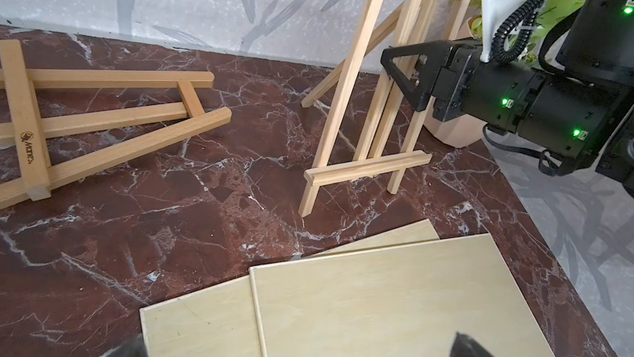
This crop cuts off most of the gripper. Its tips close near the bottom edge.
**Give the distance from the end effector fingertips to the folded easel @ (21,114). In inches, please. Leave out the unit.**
15.3

